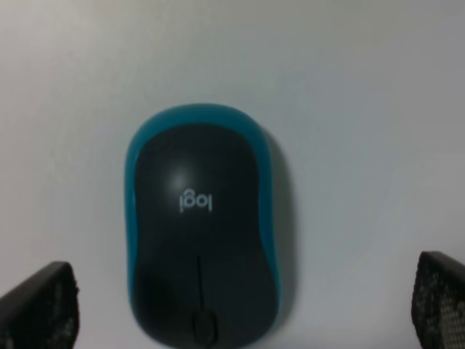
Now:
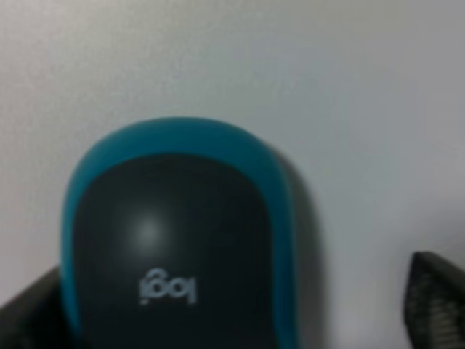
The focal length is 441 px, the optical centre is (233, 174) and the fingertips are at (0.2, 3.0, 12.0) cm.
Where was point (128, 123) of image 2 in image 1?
[165, 108]
